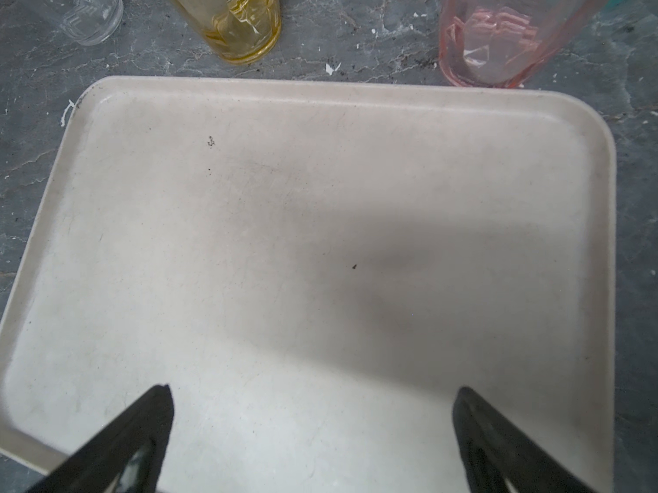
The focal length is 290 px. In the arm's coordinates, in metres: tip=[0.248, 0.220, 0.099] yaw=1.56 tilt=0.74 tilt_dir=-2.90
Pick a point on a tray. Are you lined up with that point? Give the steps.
Tray: at (317, 253)
Going straight down, the gripper lands at: (340, 358)
Offset right in the image ~ -0.014 m
Offset up in the image ~ 0.060 m
Image right, in the arm's axes = (cos(yaw), sin(yaw)) = (cos(1.56), sin(1.56)) = (0.011, 1.000)
Image up, in the arm's axes = (-sin(yaw), cos(yaw)) = (-1.000, 0.011)
Move = offset right * image right + offset up * image up = -0.014 * (0.011, 1.000) + 0.060 * (-1.000, 0.011) = (-0.060, -0.013) m
New position = tip + move = (0.248, 0.220) + (-0.060, -0.013) = (0.188, 0.207) m
Length of the move = sqrt((-0.060)**2 + (-0.013)**2) = 0.061 m
Lined up (within 0.02 m)? 0.061 >= 0.02, so no
